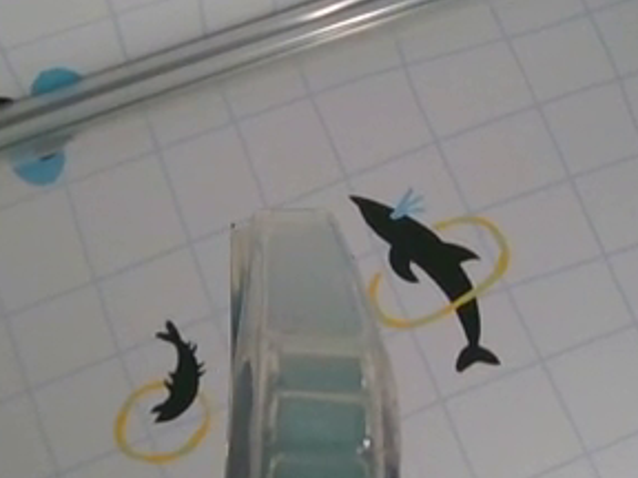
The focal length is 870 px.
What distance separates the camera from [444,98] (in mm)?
812

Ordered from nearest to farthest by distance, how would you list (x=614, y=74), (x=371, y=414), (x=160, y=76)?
(x=371, y=414) < (x=160, y=76) < (x=614, y=74)

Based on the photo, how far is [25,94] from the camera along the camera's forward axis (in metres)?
0.75

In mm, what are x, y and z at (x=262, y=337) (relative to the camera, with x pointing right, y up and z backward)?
(-5, -8, -74)

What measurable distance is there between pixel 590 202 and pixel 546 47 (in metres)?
0.16

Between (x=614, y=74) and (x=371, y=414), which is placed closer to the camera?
(x=371, y=414)

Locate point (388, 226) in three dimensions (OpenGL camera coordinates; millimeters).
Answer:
(61, 10, -773)

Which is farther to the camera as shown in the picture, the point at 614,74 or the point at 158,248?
the point at 614,74

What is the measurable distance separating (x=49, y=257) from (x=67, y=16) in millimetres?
205

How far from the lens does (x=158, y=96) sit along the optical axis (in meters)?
0.78

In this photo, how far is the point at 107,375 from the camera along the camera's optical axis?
71.9cm

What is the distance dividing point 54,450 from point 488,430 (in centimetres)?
36.0

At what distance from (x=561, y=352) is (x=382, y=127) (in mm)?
255

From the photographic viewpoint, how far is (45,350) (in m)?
0.72

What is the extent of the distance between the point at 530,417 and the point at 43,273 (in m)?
0.43

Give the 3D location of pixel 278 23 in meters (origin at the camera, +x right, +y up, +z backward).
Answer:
(-0.038, 0.195, -0.793)

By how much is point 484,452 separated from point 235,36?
423 mm

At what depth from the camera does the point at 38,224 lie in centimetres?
75.4

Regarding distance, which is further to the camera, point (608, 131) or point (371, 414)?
point (608, 131)

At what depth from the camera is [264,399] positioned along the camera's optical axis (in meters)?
0.07

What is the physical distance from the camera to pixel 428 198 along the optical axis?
0.78 metres

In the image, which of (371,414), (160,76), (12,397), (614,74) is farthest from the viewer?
(614,74)

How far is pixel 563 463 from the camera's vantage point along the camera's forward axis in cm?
72.3
